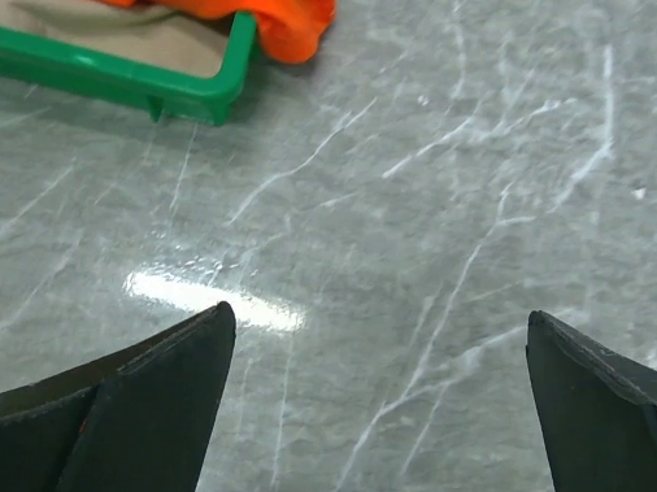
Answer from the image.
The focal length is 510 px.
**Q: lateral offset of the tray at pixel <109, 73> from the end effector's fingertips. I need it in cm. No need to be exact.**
14cm left to line up with the tray at pixel <109, 73>.

